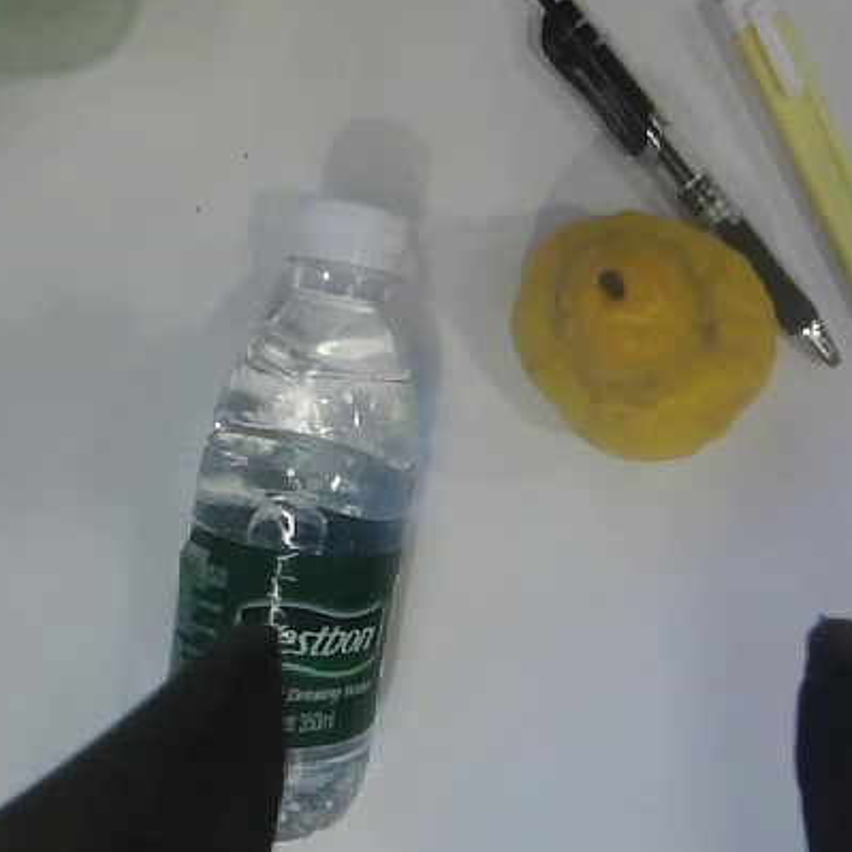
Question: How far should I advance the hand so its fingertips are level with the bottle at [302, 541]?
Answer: Along the gripper's pointing direction, the bottle at [302, 541] lies ahead of the fingertips by 14.6 centimeters.

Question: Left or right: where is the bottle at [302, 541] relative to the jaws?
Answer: Aligning the TCP with the bottle at [302, 541] requires a shift to the left.

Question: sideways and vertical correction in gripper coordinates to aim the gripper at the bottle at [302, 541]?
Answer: Aligning the claw with the bottle at [302, 541] in gripper coordinates takes 6.2 centimeters to the left and 5.7 centimeters down.

